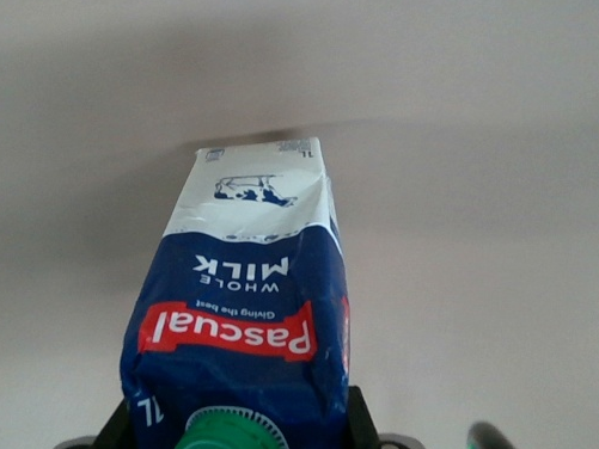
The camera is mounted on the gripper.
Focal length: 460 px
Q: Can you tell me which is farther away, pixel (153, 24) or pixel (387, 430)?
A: pixel (387, 430)
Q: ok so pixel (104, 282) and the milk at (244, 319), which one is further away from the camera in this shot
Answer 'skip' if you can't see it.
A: pixel (104, 282)
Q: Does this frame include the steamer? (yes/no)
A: no
